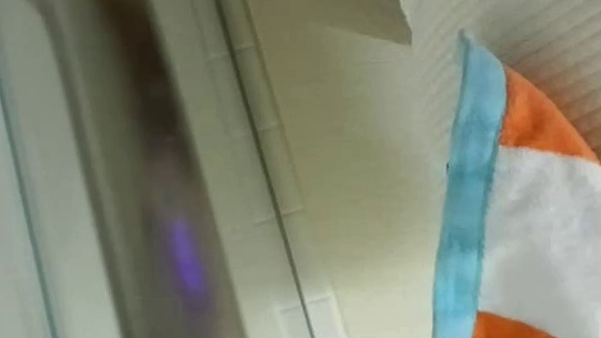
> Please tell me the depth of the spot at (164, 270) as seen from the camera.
0.116 meters.
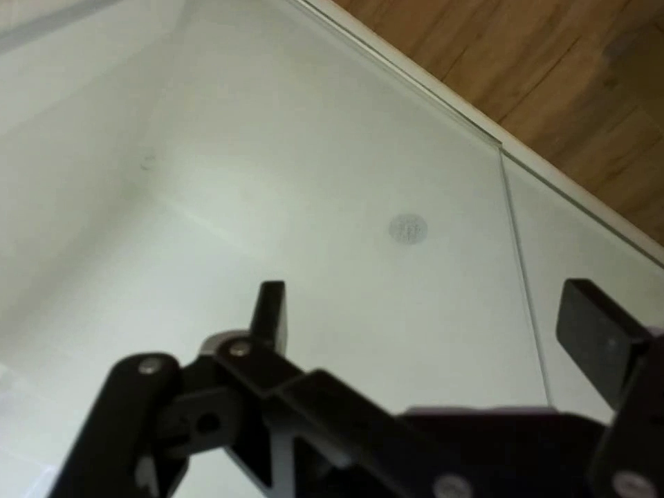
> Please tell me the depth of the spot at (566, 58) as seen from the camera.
1.149 meters.
